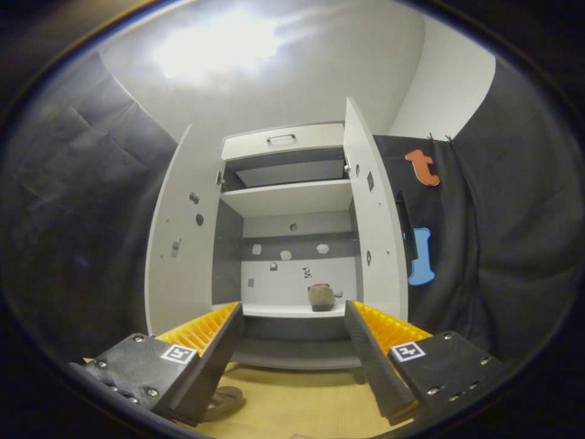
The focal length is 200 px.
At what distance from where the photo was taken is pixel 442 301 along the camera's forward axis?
0.675 metres

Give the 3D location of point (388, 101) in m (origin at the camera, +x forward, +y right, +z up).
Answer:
(1.672, 1.110, 1.565)

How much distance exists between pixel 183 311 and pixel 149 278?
148mm

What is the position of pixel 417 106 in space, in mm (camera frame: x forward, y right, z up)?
(1359, 1261, 1317)

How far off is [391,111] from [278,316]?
257.8 cm

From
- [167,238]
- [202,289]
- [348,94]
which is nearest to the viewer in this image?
[167,238]

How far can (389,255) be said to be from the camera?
11.89 inches

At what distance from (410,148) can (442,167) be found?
24.9 centimetres

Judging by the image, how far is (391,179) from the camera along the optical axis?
0.955 m

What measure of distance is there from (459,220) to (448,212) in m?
0.088

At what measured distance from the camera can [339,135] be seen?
720mm

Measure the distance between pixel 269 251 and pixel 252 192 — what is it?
326 millimetres

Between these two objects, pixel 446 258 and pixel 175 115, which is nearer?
pixel 446 258

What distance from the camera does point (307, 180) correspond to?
94.3cm

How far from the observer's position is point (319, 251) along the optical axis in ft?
2.708

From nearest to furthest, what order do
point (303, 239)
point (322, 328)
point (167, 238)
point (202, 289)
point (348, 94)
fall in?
point (167, 238), point (202, 289), point (322, 328), point (303, 239), point (348, 94)

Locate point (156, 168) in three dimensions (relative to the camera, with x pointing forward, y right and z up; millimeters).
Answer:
(836, -731, 318)

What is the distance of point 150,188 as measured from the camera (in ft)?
2.611

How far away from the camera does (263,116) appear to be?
2.008 m

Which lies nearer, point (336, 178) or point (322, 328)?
point (322, 328)

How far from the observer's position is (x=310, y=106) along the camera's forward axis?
186.9 cm

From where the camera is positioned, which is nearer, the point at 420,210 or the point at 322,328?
the point at 322,328

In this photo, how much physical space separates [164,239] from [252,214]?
0.553 metres
